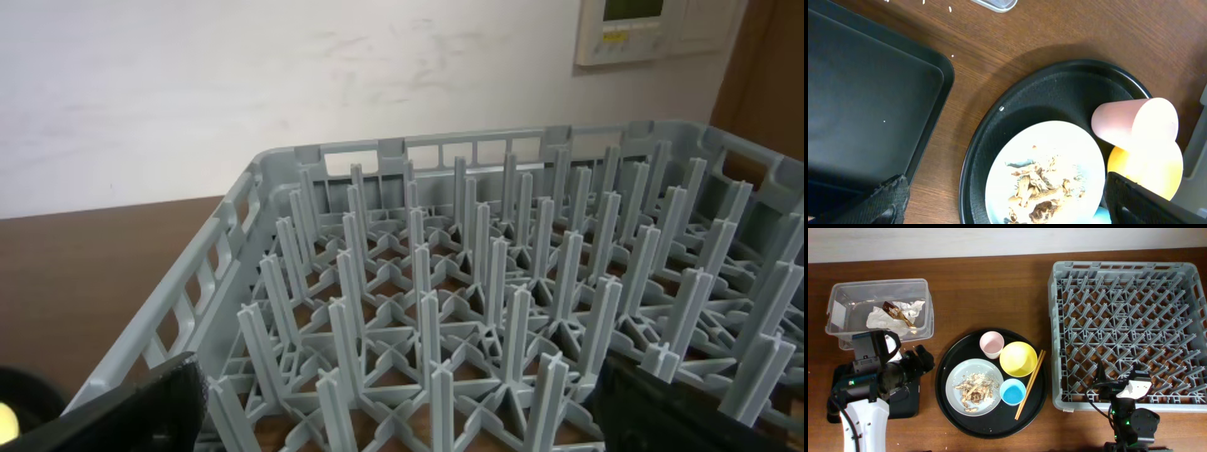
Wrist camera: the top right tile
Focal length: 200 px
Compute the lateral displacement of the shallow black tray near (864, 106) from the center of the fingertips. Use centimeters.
left by 16.0 cm
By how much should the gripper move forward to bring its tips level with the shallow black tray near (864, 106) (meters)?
0.133 m
